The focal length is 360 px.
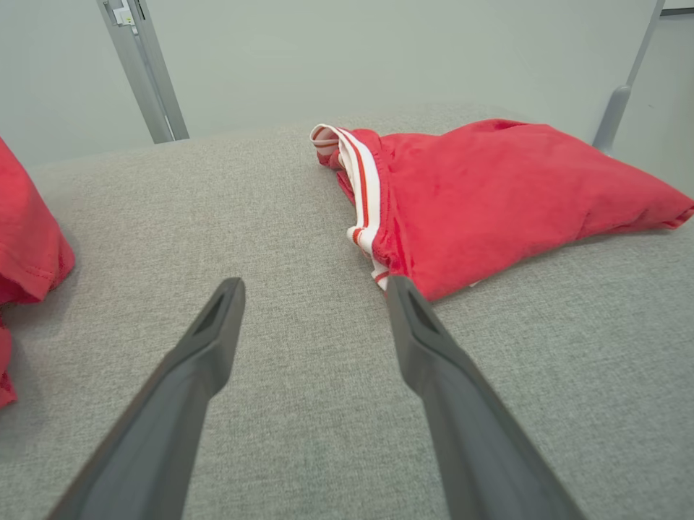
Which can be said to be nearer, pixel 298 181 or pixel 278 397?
pixel 278 397

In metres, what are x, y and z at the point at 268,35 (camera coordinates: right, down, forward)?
(-0.142, -0.410, 0.630)

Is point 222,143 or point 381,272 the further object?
point 222,143

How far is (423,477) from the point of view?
0.15 m

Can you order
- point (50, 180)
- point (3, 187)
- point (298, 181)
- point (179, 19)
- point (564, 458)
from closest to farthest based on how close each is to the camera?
point (564, 458) < point (3, 187) < point (298, 181) < point (50, 180) < point (179, 19)

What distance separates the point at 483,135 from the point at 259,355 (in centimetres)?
24.5

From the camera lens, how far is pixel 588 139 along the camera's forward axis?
3.039ft

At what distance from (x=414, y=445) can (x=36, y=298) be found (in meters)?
0.21

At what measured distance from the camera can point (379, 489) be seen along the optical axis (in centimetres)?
14.2

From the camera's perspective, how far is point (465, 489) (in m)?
0.06

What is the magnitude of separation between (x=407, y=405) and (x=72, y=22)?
768mm

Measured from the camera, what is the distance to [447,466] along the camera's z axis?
0.226 feet

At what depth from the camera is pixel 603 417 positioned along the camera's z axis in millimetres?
164

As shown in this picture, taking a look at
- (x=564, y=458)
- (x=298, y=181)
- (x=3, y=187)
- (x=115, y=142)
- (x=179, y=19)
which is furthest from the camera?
(x=115, y=142)

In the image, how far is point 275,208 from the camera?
0.27 m

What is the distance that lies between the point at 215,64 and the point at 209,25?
6.4cm

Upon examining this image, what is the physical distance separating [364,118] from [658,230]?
0.29 m

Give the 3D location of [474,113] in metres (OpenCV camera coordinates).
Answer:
(0.145, -0.169, 0.428)

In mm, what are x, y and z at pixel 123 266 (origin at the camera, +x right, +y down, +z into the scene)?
(-148, 5, 220)

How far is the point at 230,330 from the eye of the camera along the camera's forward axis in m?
0.09

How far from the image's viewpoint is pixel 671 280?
221 millimetres

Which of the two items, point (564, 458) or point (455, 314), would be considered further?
point (455, 314)

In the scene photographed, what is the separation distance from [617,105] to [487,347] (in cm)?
96.3
